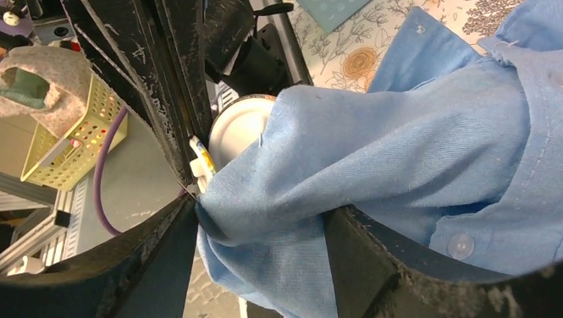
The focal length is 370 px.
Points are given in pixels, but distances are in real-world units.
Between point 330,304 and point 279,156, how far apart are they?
0.192 ft

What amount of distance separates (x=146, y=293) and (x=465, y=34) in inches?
13.53

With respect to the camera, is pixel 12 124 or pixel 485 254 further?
pixel 12 124

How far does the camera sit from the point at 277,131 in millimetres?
118

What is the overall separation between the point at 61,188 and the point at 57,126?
12.0 cm

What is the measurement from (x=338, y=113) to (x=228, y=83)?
31.8cm

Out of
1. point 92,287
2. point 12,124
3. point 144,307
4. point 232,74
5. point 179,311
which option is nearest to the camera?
point 92,287

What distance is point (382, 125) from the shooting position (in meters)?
0.125

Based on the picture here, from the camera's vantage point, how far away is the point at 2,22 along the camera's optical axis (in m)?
1.082

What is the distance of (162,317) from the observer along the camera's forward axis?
9.6 centimetres

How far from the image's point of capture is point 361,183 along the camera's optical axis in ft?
0.378

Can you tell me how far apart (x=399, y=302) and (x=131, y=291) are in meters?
0.053

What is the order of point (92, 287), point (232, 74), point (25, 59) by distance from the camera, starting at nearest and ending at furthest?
1. point (92, 287)
2. point (232, 74)
3. point (25, 59)

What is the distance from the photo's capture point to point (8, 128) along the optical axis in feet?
6.681

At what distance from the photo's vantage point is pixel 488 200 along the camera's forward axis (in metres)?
0.130

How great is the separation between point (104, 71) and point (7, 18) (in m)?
1.149

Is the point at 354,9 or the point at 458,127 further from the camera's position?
the point at 354,9

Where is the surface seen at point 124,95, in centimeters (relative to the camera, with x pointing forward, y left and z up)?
(15.8, 7.0, 2.8)

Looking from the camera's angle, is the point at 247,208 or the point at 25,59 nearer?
the point at 247,208

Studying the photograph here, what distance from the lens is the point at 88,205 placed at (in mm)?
624

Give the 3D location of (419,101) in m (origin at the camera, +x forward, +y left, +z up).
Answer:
(0.127, -0.047, 0.019)

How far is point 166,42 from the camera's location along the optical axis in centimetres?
12.7

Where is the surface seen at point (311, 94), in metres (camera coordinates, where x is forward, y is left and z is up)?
(0.122, -0.010, 0.022)
